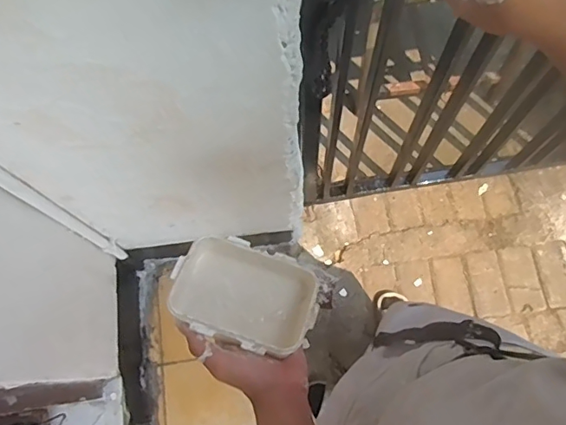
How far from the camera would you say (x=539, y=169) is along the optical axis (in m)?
1.524

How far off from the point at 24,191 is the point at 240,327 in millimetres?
432

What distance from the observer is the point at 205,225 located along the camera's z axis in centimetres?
102.5

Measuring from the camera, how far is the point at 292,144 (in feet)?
2.392

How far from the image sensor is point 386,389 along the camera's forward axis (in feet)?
1.675

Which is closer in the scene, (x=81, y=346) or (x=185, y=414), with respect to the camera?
(x=81, y=346)

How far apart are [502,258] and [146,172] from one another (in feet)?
3.734

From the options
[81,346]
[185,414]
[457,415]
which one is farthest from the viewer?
[185,414]

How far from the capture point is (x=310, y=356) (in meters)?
1.427

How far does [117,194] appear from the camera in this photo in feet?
2.693

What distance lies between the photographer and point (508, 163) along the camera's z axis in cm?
145.4

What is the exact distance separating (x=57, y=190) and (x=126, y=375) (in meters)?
0.528

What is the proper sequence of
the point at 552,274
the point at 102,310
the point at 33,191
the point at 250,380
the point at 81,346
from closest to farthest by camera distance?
the point at 250,380
the point at 33,191
the point at 81,346
the point at 102,310
the point at 552,274

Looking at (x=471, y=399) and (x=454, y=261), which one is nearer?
(x=471, y=399)

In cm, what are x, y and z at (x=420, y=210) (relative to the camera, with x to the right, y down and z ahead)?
(44.0, -0.7, 153.8)

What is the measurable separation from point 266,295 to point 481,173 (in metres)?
1.152

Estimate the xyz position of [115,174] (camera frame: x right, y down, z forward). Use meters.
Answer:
(-0.249, -0.056, 0.746)

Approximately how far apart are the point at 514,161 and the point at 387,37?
62.7cm

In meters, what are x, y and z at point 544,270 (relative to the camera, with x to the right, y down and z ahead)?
(0.784, 0.173, 1.422)

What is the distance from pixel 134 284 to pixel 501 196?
111.7 cm

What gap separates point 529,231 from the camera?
1473 millimetres

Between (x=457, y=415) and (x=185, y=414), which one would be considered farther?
(x=185, y=414)

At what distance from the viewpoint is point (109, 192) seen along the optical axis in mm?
808
